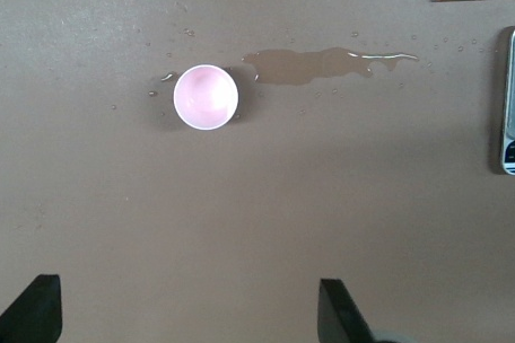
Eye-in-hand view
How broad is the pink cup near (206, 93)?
8.3 centimeters.
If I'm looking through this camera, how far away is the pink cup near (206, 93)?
59.8 centimeters.
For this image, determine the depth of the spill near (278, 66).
59.3 centimeters.
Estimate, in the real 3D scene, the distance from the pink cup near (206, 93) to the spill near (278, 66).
10.5 centimeters.
